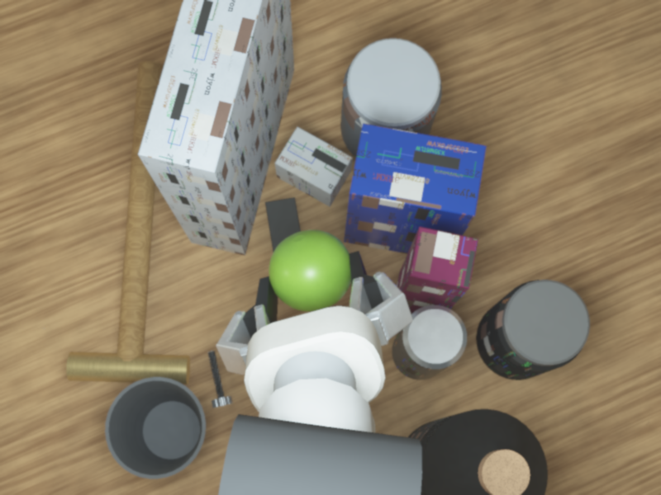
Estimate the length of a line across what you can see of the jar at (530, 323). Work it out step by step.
Real span ≈ 7.6 cm
Edges: (517, 286), (547, 371)
Span in the image = √((547 - 517)² + (371 - 286)²) = 90 px
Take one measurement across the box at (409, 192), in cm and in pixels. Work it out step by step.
Real span ≈ 9.9 cm
Edges: (352, 182), (475, 205)
Span in the image = √((475 - 352)² + (205 - 182)²) = 125 px
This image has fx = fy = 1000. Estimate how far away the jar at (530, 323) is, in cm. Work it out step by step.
Distance = focal length × real span / span in the image = 1000 × 7.6 / 90 = 84.4 cm
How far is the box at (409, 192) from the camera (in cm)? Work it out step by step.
Distance = focal length × real span / span in the image = 1000 × 9.9 / 125 = 79.2 cm
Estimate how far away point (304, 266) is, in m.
0.693
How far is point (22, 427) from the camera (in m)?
0.935
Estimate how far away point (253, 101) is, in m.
0.782
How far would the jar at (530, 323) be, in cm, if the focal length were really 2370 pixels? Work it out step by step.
Distance = focal length × real span / span in the image = 2370 × 7.6 / 90 = 200.1 cm
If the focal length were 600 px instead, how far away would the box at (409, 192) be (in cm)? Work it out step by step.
Distance = focal length × real span / span in the image = 600 × 9.9 / 125 = 47.5 cm
